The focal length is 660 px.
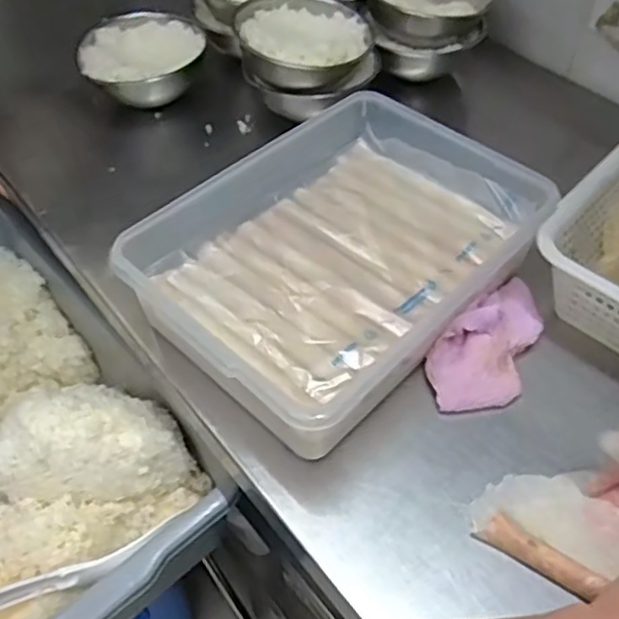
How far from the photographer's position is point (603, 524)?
19.82 inches

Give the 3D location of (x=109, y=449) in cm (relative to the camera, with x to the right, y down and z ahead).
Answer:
(-19.4, 13.6, 63.6)

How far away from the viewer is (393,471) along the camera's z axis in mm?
551

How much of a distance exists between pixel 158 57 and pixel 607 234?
0.58m

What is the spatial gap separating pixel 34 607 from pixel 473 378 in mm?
446

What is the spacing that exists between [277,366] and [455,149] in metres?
0.31

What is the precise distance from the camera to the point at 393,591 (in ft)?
1.62

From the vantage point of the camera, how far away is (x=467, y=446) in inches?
22.36

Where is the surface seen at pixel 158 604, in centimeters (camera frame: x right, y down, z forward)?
(-25.5, 50.0, 111.1)

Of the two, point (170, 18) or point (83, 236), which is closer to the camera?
point (83, 236)

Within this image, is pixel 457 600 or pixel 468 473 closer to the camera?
pixel 457 600

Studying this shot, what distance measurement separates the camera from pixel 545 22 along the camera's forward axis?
888 mm

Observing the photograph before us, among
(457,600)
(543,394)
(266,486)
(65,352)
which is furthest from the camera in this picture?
(65,352)

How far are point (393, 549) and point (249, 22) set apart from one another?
2.006 feet

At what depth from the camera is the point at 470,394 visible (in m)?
0.58

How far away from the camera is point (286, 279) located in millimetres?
624

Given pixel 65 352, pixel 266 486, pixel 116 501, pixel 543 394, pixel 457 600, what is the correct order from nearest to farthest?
pixel 457 600 < pixel 266 486 < pixel 543 394 < pixel 116 501 < pixel 65 352

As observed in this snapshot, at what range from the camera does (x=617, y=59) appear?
82.4cm

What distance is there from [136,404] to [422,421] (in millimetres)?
300

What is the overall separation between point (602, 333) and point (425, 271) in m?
0.17

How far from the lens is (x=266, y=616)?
1.24 meters

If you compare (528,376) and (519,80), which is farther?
(519,80)

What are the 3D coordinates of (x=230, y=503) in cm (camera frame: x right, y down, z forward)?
(-7.6, 18.7, 63.3)
